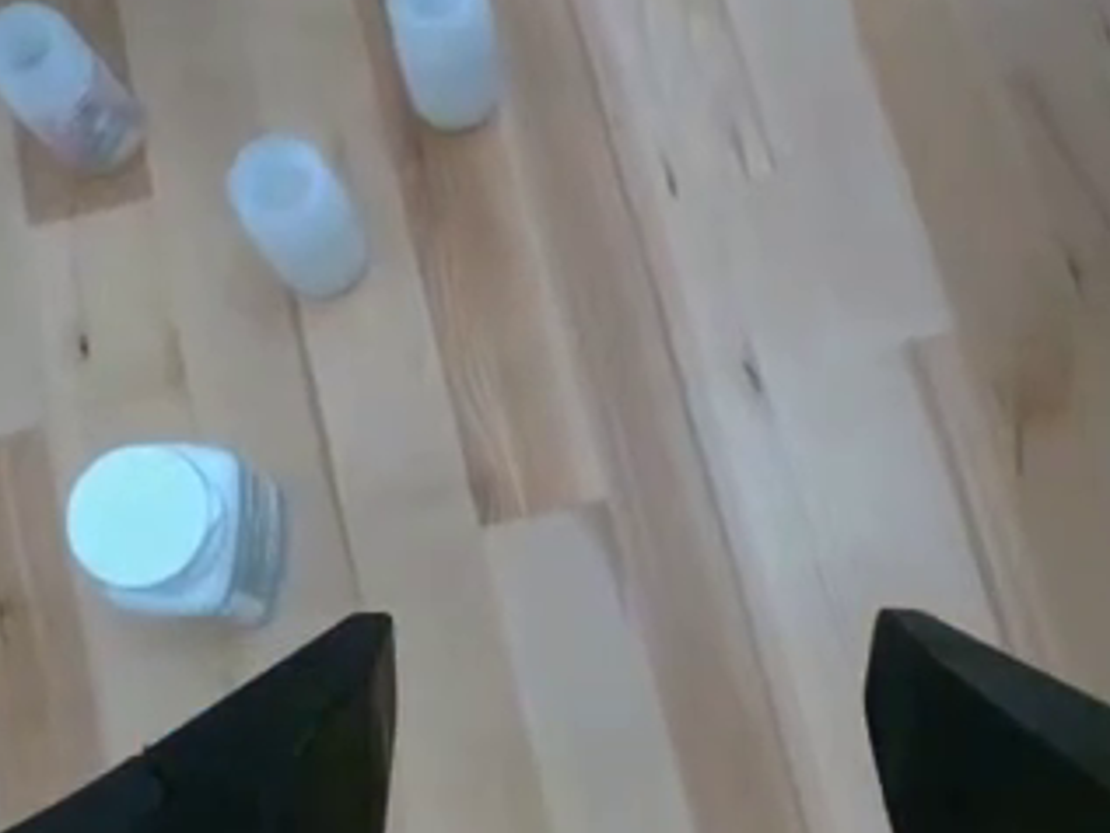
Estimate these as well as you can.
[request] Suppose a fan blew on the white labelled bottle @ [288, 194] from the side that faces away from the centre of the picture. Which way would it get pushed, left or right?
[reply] right
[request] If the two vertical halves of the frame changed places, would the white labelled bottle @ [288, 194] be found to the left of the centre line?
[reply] no
